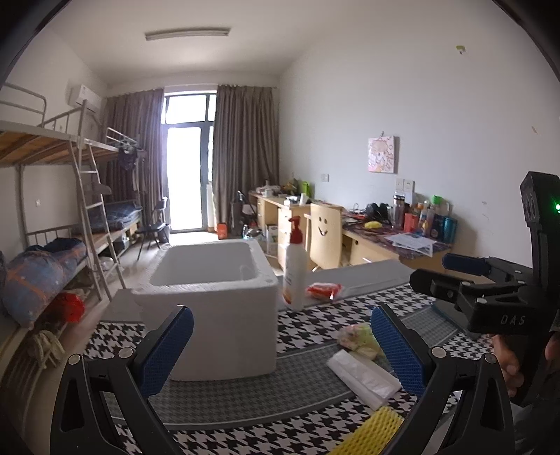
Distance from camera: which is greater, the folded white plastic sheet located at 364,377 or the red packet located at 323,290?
red packet
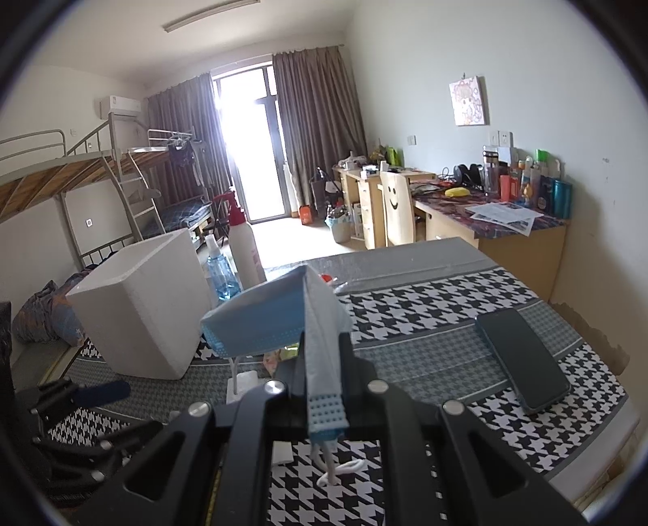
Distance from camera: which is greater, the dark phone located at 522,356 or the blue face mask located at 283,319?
dark phone
